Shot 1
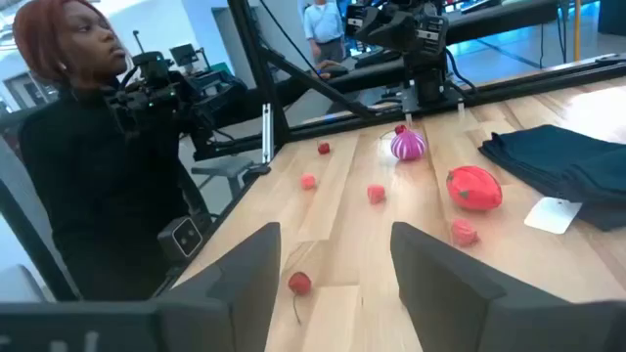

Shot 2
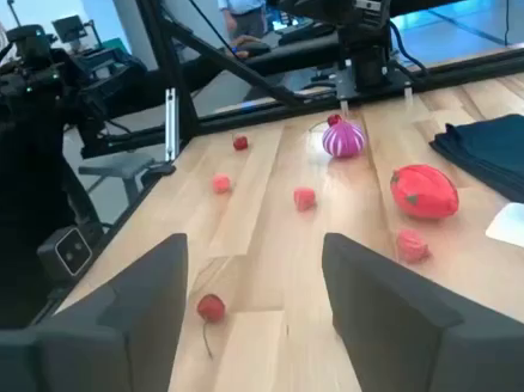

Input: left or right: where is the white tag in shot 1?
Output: right
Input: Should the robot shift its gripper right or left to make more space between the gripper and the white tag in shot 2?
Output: left
